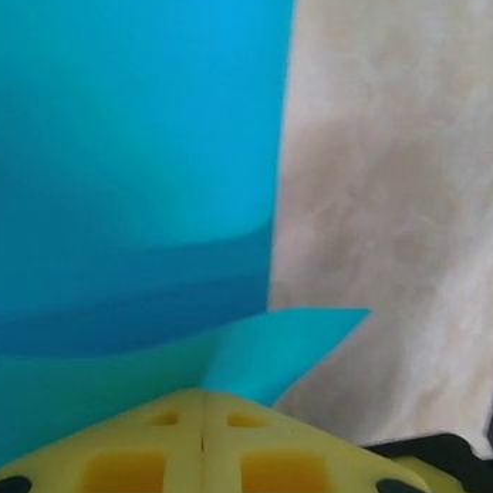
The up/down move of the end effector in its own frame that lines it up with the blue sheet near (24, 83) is 5.4 cm up.
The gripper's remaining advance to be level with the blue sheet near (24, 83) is 0.8 cm.
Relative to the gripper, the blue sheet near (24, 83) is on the left.
